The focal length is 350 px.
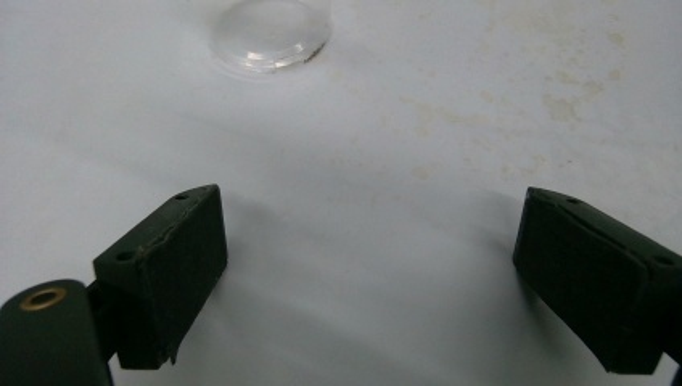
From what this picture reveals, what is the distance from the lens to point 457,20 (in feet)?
0.48

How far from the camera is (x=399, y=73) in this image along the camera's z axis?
5.22 inches

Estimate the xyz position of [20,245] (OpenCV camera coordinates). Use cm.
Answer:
(-9.3, 1.5, 10.1)

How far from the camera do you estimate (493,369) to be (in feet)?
0.29

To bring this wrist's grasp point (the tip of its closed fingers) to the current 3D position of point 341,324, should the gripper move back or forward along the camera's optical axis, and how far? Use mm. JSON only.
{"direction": "back", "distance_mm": 20}

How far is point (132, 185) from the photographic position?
0.11m

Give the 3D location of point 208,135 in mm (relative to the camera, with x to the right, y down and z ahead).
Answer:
(-45, -19, 119)

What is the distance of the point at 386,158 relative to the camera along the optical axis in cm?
11.5

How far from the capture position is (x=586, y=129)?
12.2cm

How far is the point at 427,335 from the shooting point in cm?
9.1

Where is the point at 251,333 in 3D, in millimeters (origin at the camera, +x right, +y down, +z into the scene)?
(-23, 37, 91)

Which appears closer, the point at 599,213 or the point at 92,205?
the point at 599,213

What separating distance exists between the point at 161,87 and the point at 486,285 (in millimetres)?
129

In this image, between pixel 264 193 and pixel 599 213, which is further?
pixel 264 193

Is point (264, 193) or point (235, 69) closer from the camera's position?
point (264, 193)

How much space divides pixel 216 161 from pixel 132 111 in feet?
0.13

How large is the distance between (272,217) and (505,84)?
3.89 inches

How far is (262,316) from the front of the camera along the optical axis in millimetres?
93

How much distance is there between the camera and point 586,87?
131 millimetres

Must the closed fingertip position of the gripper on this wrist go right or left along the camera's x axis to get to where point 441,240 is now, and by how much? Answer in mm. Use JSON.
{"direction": "right", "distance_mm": 21}

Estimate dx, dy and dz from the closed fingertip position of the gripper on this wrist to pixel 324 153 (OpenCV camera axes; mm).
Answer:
(-14, -19, 4)

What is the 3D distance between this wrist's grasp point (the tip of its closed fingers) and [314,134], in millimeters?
33

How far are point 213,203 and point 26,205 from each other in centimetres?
7.2

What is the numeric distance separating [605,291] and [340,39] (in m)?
0.12

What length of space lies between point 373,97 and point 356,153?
0.03 m

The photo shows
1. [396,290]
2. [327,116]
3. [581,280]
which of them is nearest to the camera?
[581,280]

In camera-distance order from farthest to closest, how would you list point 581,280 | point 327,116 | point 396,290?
point 327,116
point 396,290
point 581,280
